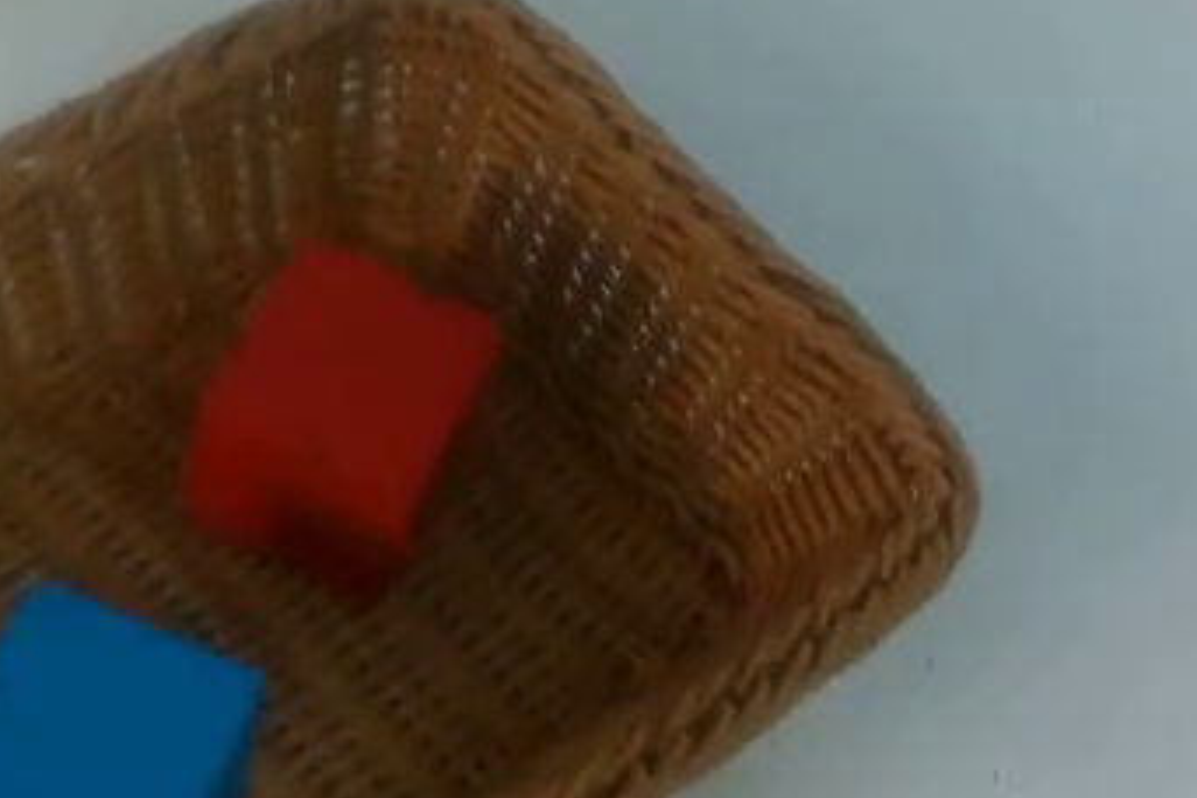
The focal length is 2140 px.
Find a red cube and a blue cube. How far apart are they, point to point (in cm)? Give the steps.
Red cube: pixel (344, 393), depth: about 43.3 cm
Blue cube: pixel (78, 792), depth: about 38.0 cm
Gap across the image: about 9.0 cm
Depth gap = 43.3 - 38.0 = 5.3 cm
Distance = sqrt(gap across the image^2 + depth gap^2) = sqrt(9.0^2 + 5.3^2) = 10.4 cm
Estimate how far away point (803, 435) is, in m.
0.465
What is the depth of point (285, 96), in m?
0.482
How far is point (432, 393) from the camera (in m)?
0.436
